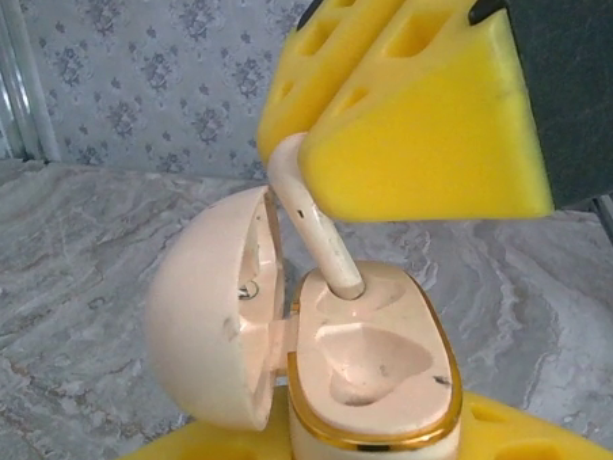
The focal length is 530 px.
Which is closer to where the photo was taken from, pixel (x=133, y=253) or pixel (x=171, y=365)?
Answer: Pixel (x=171, y=365)
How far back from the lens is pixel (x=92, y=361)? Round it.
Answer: About 15 inches
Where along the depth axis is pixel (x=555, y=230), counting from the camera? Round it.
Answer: About 21 inches
